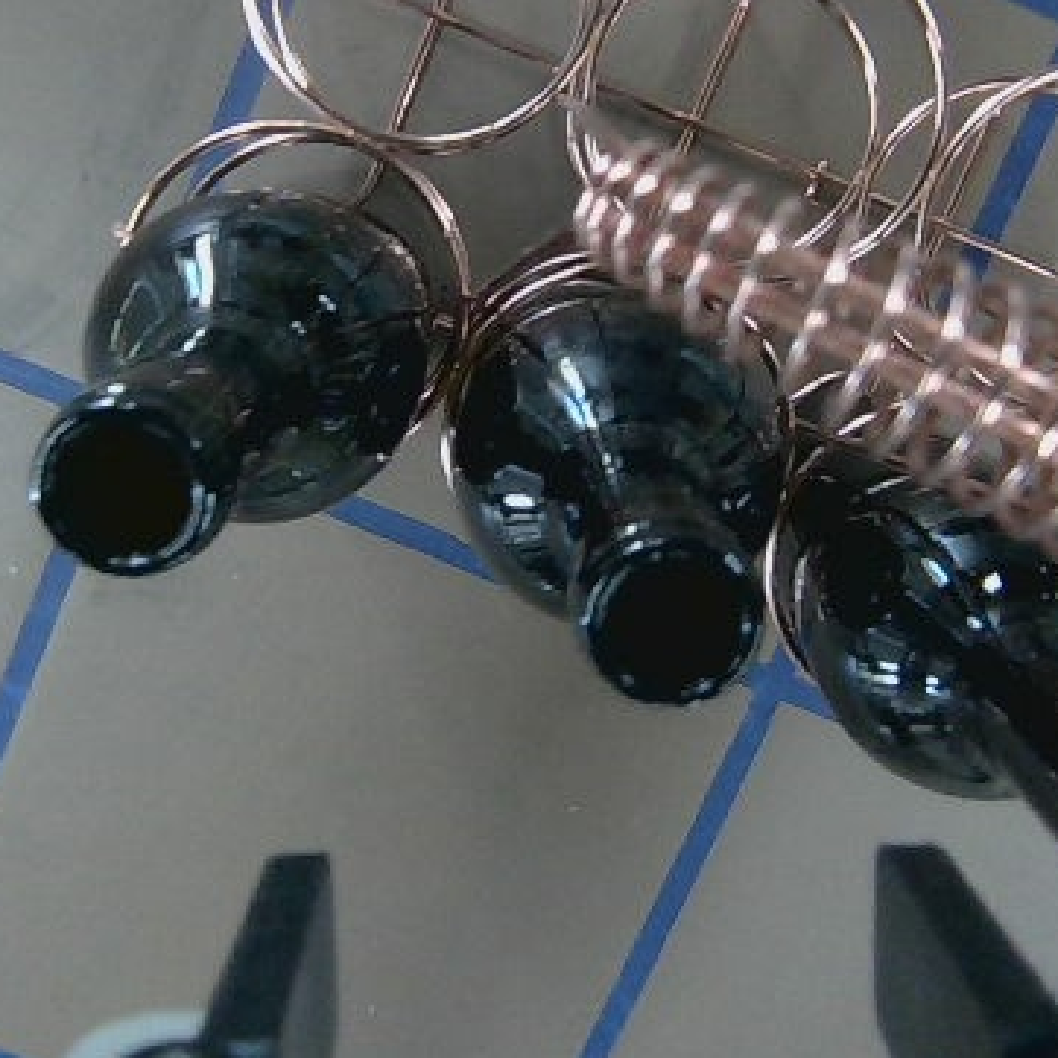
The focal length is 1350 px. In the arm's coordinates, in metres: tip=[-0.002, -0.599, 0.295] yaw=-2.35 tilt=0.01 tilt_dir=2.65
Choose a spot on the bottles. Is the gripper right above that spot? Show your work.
Bottles: at (261, 343)
Where the gripper would land: (536, 498)
Offset right in the picture: about -0.053 m
Offset up in the picture: about 0.064 m
Picture right, in the arm's axes = (cos(yaw), sin(yaw)) = (cos(-2.35), sin(-2.35)) = (-0.703, -0.711)
Picture up, in the arm's axes = (-sin(yaw), cos(yaw)) = (0.711, -0.703)
Move = offset right * picture right + offset up * picture up = -0.053 * (-0.703, -0.711) + 0.064 * (0.711, -0.703) = (0.083, -0.007) m
New position = tip + move = (-0.002, -0.599) + (0.083, -0.007) = (0.081, -0.606) m
Distance to move = sqrt(0.083^2 + (-0.007)^2) = 0.083 m
Lined up (within 0.02 m)? 0.083 >= 0.02, so no
